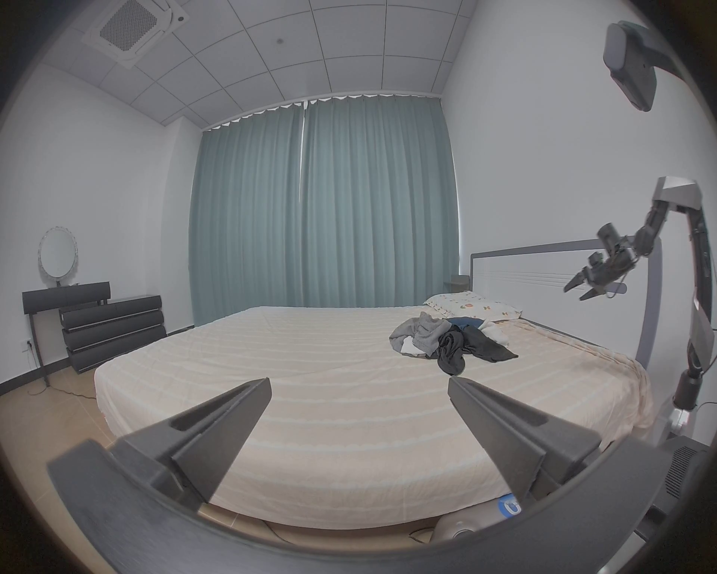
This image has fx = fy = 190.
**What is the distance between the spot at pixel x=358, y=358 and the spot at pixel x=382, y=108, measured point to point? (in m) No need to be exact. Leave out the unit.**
2.6

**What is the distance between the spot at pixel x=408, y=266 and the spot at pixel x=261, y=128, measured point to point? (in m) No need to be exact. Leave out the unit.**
2.5

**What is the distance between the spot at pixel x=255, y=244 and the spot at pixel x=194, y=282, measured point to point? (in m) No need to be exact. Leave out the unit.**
1.1

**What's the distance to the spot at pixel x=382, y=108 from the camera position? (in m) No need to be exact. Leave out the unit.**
1.8

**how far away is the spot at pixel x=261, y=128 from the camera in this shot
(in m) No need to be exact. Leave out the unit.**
1.9

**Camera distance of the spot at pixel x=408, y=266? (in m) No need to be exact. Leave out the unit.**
1.9

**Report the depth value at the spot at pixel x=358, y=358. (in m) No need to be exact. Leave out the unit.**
0.7

